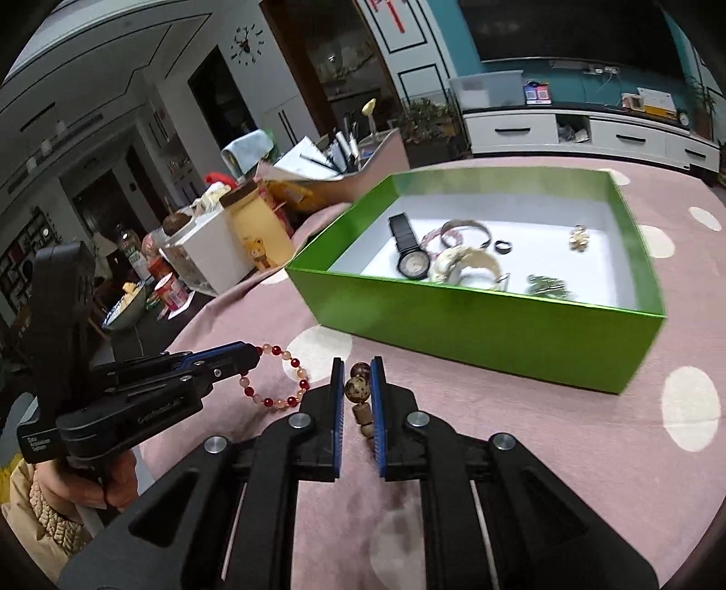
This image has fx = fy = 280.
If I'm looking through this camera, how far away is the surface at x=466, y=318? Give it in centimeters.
15.3
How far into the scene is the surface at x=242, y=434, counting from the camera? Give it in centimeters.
20.5
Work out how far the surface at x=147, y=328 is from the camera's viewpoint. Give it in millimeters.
483
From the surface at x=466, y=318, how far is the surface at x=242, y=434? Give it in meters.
0.202
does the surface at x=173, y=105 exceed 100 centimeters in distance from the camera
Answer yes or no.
Yes
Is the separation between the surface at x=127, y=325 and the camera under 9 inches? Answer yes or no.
No
